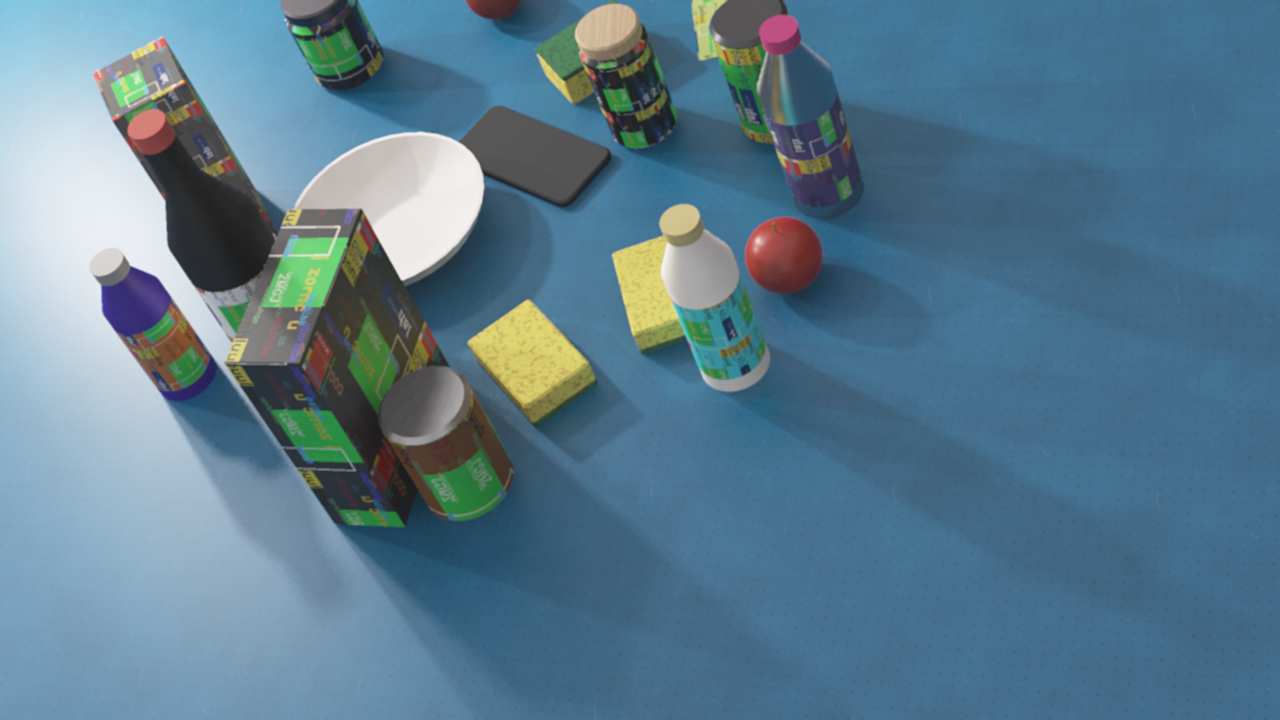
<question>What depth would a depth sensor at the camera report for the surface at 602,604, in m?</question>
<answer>1.57 m</answer>
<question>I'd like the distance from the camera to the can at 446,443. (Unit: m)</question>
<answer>1.58 m</answer>
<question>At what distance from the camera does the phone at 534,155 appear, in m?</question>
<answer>1.88 m</answer>
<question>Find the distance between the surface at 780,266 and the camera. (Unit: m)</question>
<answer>1.67 m</answer>
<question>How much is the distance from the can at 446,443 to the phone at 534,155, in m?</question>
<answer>0.39 m</answer>
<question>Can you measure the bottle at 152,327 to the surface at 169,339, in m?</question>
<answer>0.02 m</answer>
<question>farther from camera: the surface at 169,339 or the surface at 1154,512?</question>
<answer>the surface at 169,339</answer>
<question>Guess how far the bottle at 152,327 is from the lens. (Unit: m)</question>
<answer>1.75 m</answer>
